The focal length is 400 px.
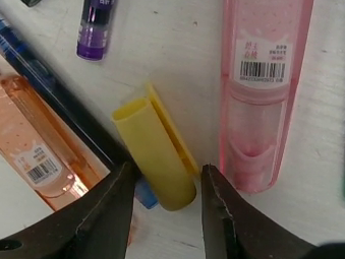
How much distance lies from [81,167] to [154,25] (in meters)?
0.063

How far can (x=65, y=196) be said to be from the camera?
16.0cm

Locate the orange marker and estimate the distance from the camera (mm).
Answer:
(20, 120), 149 mm

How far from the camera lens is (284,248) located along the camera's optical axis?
73mm

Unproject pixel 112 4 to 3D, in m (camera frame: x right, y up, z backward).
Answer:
(-0.020, 0.041, -0.132)

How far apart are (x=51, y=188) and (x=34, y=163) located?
0.012 metres

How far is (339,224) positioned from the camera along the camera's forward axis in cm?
15.1

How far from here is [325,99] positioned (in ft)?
0.436

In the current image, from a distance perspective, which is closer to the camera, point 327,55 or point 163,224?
point 327,55

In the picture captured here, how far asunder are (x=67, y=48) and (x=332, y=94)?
94 mm

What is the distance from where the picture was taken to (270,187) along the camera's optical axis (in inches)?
5.95

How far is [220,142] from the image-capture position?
0.465 ft

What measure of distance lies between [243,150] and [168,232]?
57 millimetres

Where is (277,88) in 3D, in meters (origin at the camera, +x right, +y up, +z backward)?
(0.032, 0.013, -0.122)

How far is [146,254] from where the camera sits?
0.179 m

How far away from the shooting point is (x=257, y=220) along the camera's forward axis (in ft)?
0.299

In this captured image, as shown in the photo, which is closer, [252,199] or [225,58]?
[225,58]

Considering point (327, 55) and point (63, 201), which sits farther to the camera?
point (63, 201)

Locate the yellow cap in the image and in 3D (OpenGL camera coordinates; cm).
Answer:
(155, 147), at (-0.6, -0.6, -13.2)

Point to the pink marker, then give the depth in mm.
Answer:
[270,54], 118 mm
